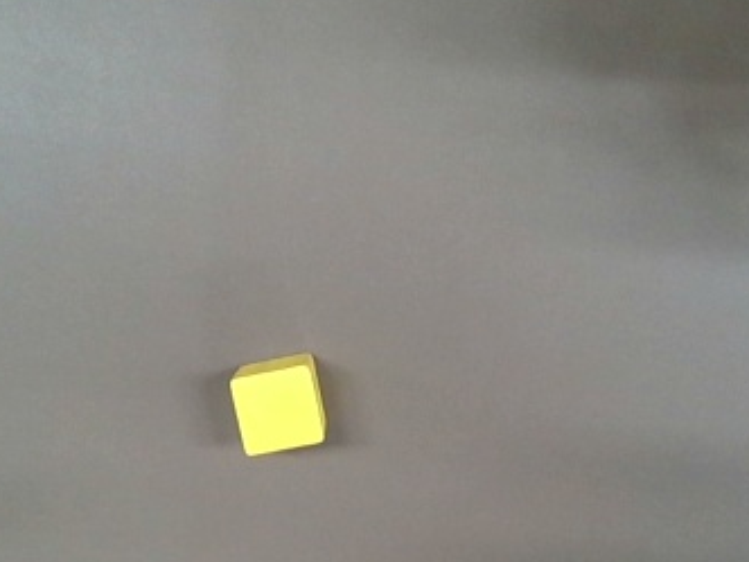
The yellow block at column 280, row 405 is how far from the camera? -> approximately 526 mm
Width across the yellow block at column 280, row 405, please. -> approximately 54 mm
